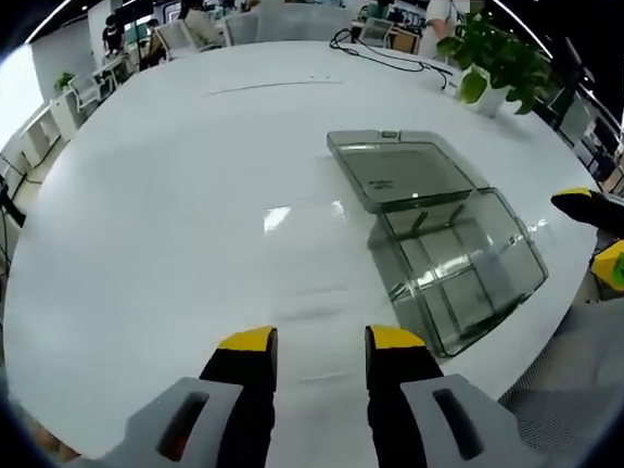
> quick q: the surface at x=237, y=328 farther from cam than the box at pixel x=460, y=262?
Nope
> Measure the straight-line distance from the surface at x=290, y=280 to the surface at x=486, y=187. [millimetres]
228
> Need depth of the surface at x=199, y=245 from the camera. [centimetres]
18.5
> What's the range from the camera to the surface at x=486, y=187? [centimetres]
19.6
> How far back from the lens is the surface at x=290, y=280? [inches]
6.9
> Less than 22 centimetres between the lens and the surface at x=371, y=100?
Nope
